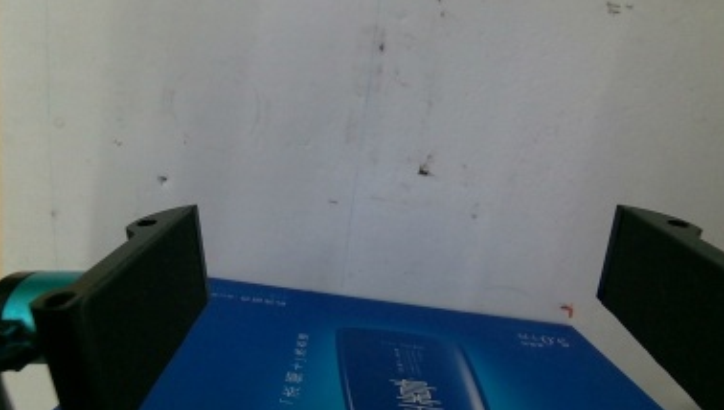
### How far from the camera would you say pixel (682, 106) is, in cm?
25.4 cm

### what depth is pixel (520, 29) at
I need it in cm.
24.1 cm

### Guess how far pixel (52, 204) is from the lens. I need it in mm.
247 mm

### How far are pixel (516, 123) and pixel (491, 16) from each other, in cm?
6.3 cm

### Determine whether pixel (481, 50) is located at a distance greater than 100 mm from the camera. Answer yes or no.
yes

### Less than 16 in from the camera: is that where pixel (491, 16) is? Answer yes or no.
yes

